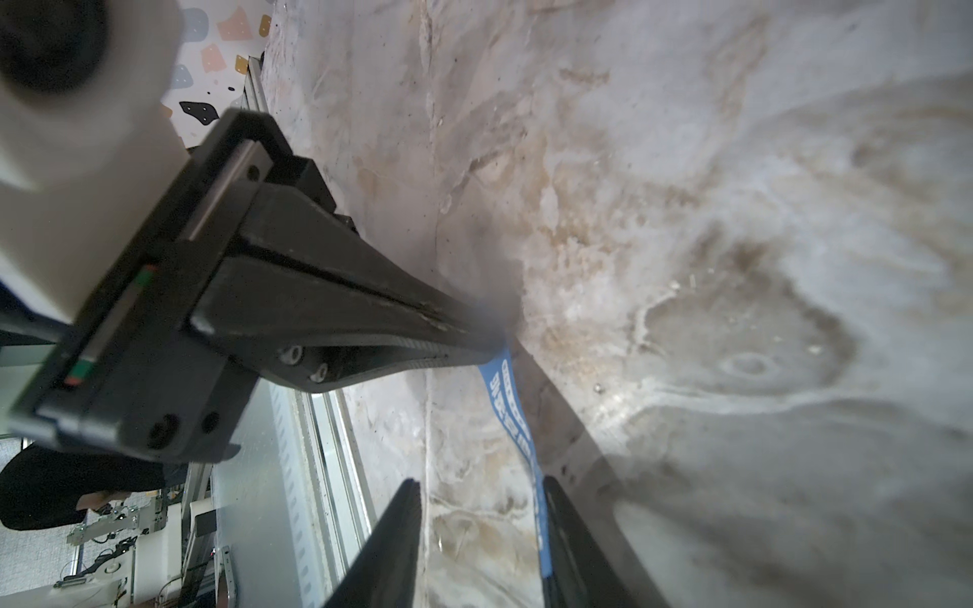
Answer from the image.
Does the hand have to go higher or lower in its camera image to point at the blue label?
up
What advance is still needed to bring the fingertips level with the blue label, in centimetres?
3.2
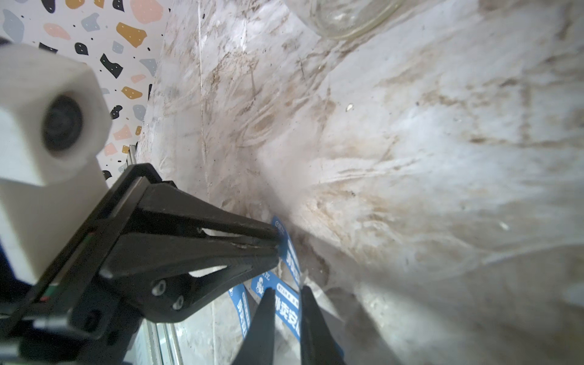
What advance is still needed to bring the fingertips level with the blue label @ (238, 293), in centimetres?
4.0
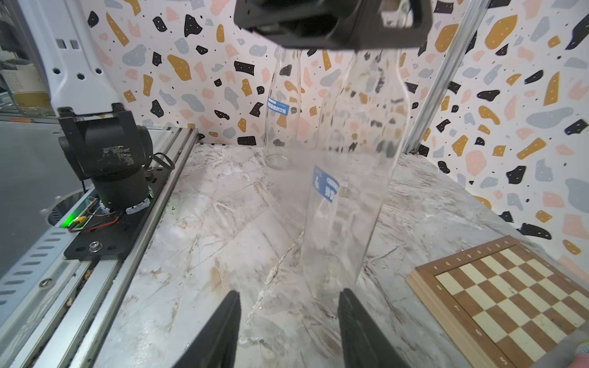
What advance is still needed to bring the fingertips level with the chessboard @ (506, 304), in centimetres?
11.0
